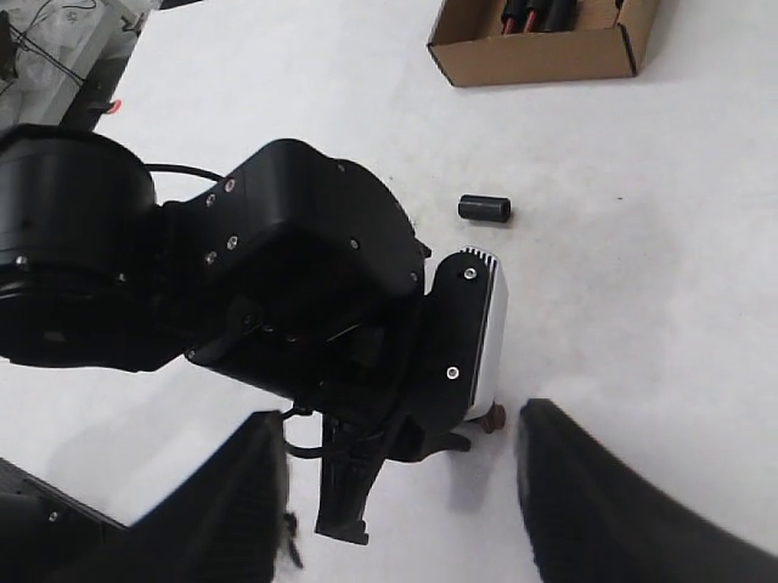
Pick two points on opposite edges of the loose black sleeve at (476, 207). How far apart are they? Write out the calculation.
Physical size ≈ 3.8 cm
Edge pixels: (458, 206), (511, 211)
Size in the image = sqrt((511 - 458)^2 + (211 - 206)^2) = 53 px
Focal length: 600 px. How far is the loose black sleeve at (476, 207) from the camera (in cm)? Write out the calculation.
Depth = focal length * physical size / size in the image = 600 * 3.8 / 53 = 43.0 cm
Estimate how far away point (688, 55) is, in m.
0.401
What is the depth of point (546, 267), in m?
0.392
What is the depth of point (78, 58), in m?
2.386
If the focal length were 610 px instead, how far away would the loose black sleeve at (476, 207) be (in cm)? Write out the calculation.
Depth = focal length * physical size / size in the image = 610 * 3.8 / 53 = 43.7 cm
